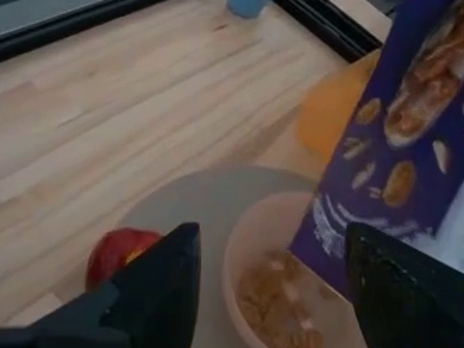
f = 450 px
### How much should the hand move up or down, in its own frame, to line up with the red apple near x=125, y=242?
Move 11.7 centimetres down.

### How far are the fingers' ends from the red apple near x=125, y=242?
I'd put it at 26.0 centimetres.

